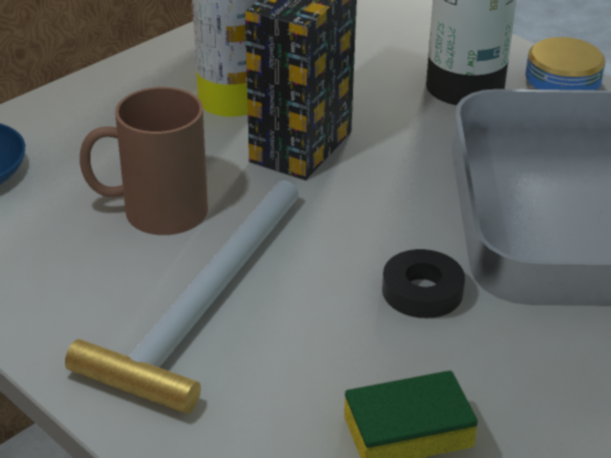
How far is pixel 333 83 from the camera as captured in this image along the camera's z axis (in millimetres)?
1164

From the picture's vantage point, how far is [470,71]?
1.263 meters

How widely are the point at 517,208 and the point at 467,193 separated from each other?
0.230 ft

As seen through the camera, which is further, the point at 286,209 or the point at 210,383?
the point at 286,209

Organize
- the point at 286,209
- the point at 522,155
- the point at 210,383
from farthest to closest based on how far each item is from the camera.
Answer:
the point at 522,155
the point at 286,209
the point at 210,383

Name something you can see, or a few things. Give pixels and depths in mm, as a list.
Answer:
- can (564, 65): 1293 mm

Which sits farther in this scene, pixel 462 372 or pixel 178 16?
pixel 178 16

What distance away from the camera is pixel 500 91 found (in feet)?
4.025

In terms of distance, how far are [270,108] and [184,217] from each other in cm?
14.0

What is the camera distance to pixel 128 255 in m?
1.082

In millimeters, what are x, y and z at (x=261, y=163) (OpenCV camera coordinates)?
(-45, -66, 1193)

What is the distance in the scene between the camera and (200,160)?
3.551 feet

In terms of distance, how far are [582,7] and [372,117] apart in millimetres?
1754

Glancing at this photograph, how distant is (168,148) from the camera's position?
104.8 cm

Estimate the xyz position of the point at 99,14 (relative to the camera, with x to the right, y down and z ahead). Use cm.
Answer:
(-26.3, -27.4, 151.5)

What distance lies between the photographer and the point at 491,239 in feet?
3.610

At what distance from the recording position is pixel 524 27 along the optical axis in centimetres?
278.3

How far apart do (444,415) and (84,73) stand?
65.3 cm
